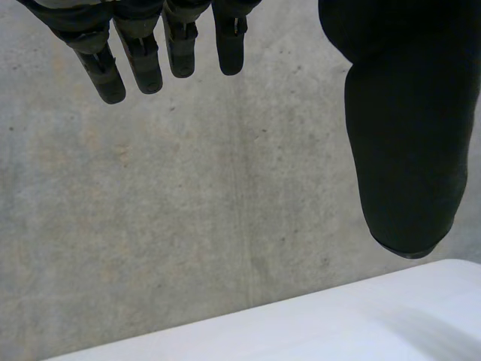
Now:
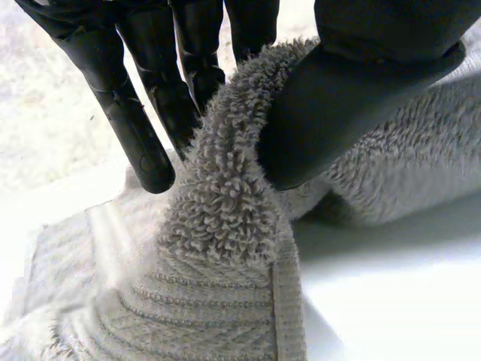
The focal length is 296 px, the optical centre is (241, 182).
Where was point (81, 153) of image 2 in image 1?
[139, 318]
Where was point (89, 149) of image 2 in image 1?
[148, 315]
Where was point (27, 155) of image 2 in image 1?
[91, 314]
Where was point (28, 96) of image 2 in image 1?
[111, 262]
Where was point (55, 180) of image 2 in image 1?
[107, 342]
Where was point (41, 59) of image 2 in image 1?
[133, 232]
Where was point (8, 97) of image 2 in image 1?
[95, 261]
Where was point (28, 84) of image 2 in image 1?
[115, 252]
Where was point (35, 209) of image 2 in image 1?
out of view
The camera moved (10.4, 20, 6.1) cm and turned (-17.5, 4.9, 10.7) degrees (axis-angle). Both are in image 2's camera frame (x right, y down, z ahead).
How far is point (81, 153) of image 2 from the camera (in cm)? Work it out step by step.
Same point in image 1: (139, 318)
Lens distortion: small
With the camera's turn undone = (139, 318) rotated by (17.5, -4.9, -10.7) degrees = (138, 239)
Parallax in y = 239 − 153 = 86 px
Pixels from centre = 239 − 182 = 57 px
Depth = (focal length × move down − pixels from centre × move ahead) / parallax = (296 × 20 − 57 × 6.1) / 86 = (5920 − 347.7) / 86 = 5572.3 / 86 = 64.8 cm
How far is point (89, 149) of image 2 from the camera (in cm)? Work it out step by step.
Same point in image 1: (148, 315)
Lens distortion: small
With the camera's turn undone = (148, 315) rotated by (17.5, -4.9, -10.7) degrees = (146, 235)
Parallax in y = 235 − 149 = 86 px
Pixels from centre = 235 − 182 = 53 px
Depth = (focal length × move down − pixels from centre × move ahead) / parallax = (296 × 20 − 53 × 6.1) / 86 = (5920 − 323.3) / 86 = 5596.7 / 86 = 65.1 cm
